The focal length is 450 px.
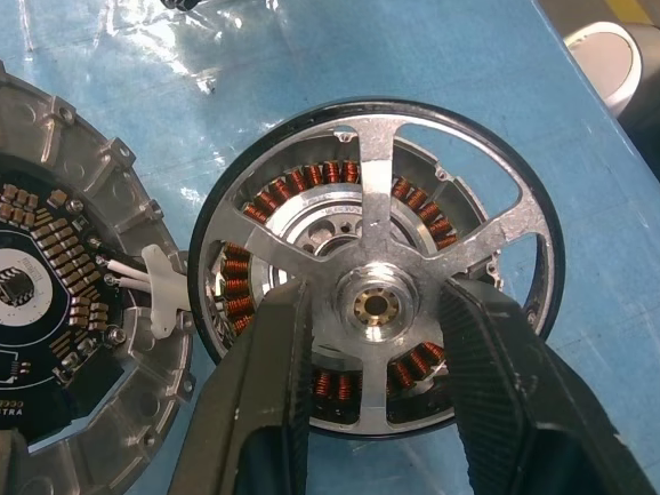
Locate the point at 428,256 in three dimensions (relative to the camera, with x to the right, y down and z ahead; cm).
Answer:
(2.2, 0.2, 10.1)

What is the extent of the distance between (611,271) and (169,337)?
6.49 inches

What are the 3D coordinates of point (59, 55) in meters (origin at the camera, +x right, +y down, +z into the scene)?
(-0.117, -0.084, 0.192)

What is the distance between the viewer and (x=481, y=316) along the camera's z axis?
0.079m

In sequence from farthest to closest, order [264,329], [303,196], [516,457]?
[303,196], [264,329], [516,457]

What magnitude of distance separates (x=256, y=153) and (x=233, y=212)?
0.016 meters

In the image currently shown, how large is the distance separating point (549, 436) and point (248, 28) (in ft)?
0.670

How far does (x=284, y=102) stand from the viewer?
0.637ft

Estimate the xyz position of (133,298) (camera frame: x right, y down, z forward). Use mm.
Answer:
(-47, 13, 107)

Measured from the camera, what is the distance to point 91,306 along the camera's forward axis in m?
0.099

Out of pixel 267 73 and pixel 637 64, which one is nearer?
pixel 267 73

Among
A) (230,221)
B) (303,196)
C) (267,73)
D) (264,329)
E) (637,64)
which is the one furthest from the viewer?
(637,64)

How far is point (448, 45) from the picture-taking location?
21.3 cm

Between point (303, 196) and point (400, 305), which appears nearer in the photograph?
point (400, 305)

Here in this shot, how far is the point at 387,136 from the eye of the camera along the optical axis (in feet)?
0.319

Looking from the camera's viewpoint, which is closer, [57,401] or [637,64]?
[57,401]

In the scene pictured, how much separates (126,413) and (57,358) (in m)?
0.019

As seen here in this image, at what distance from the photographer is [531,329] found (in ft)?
0.241

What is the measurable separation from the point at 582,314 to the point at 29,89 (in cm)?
18.6

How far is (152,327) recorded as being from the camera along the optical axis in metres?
0.107

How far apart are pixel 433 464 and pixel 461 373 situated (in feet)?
0.261

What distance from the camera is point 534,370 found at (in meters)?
0.066

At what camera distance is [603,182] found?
0.624 feet
